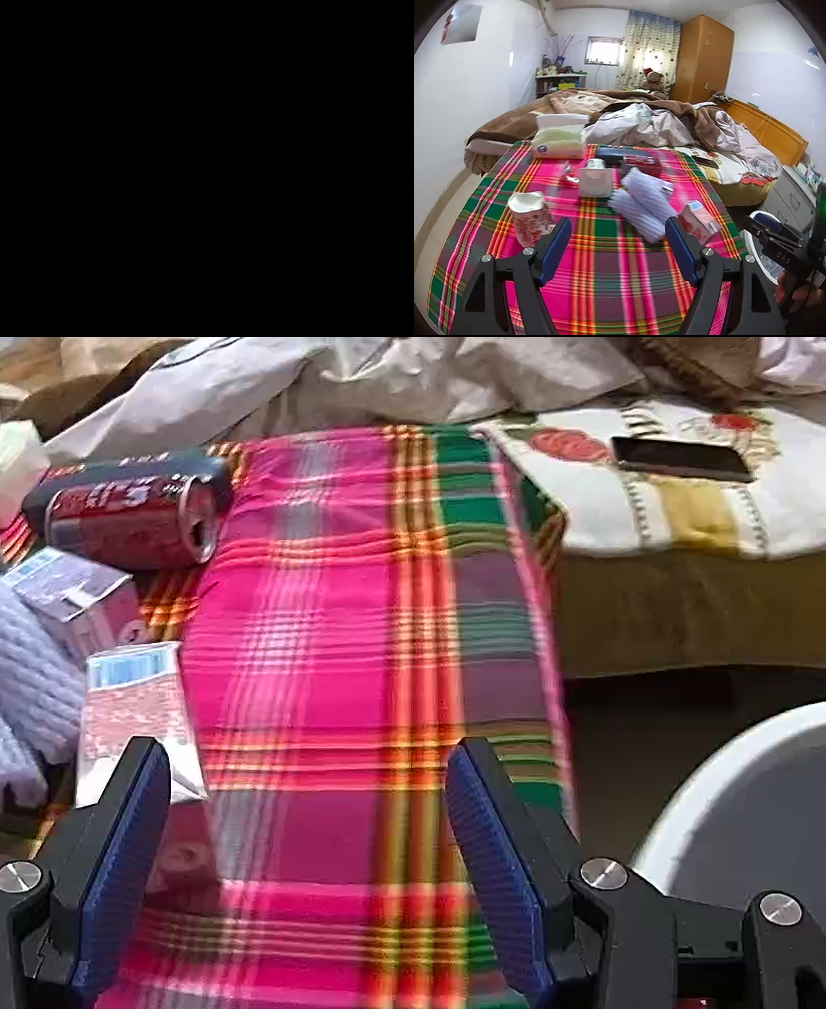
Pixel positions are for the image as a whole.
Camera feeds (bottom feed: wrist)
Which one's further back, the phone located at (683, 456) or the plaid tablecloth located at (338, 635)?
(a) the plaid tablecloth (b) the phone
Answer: b
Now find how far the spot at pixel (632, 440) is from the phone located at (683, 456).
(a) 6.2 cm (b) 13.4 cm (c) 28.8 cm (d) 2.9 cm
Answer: a
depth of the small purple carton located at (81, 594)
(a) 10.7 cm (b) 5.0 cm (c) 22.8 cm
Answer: c
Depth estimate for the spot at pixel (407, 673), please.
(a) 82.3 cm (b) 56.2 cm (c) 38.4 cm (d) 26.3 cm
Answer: d
